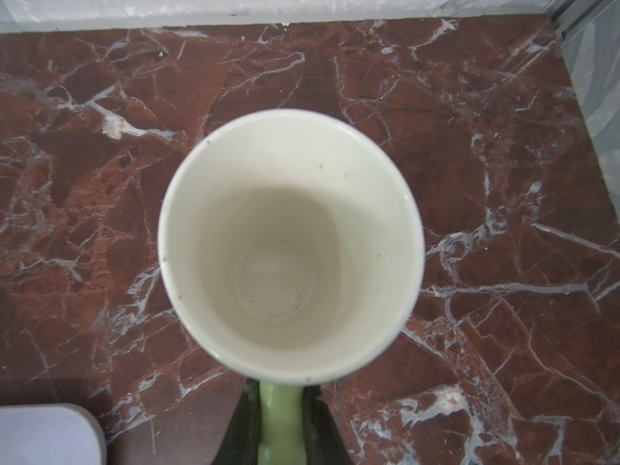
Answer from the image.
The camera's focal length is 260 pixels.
3D dist the spot at (272, 379) to the spot at (581, 205): 0.316 meters
3D dist the spot at (114, 74) to the spot at (417, 44): 0.295 meters
3D dist the spot at (143, 55) to the spot at (194, 106): 0.074 meters
the spot at (581, 205) depth from viewpoint: 0.259 meters
